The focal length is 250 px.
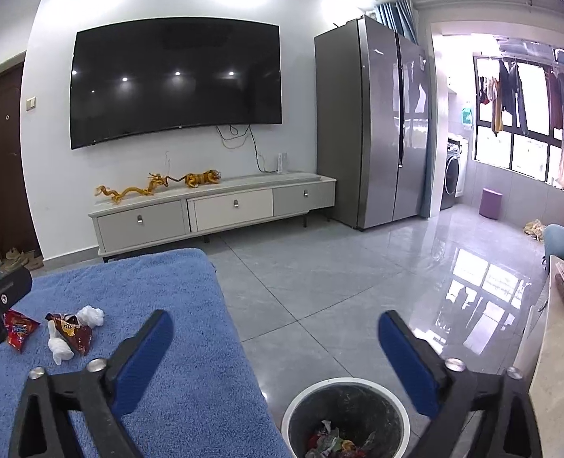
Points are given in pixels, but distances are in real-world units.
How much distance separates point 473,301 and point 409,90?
69.16 inches

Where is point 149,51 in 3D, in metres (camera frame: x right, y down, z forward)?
(-0.877, -1.224, 1.184)

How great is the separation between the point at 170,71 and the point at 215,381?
1.788 m

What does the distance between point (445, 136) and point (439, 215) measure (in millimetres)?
909

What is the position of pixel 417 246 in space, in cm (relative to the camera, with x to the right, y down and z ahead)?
(104.7, 12.4, 171.5)

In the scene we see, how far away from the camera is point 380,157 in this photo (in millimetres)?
1763

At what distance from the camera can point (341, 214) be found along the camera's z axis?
6.864 feet

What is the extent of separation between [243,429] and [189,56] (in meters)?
1.920

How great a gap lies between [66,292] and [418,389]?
0.598m

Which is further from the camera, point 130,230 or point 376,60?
point 376,60

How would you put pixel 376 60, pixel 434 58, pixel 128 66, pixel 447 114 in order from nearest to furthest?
1. pixel 128 66
2. pixel 376 60
3. pixel 434 58
4. pixel 447 114

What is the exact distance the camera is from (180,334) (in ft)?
1.022

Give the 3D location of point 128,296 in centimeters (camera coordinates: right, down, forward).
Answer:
(-28.4, 12.1, 38.4)

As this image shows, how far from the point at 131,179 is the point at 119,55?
0.921 m

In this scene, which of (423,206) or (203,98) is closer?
(203,98)

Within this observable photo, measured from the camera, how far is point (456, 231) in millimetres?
2053

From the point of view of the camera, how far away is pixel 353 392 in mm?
442

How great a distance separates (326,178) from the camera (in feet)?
6.785

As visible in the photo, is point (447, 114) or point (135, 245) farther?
point (447, 114)

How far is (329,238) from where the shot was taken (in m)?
1.818

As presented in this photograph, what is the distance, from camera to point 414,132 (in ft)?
6.267

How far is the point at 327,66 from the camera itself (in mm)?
1798

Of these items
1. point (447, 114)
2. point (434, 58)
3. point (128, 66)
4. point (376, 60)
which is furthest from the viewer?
point (447, 114)
